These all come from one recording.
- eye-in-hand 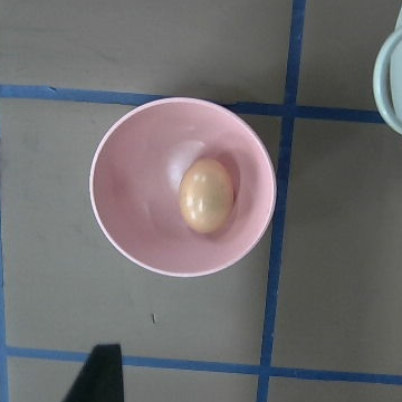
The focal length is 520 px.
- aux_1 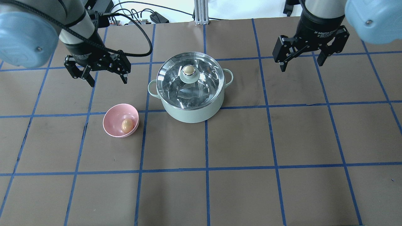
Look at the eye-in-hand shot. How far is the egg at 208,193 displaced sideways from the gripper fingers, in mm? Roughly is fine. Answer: Left by 34 mm.
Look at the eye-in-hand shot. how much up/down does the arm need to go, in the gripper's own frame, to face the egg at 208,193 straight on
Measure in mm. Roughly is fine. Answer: Up by 14 mm.
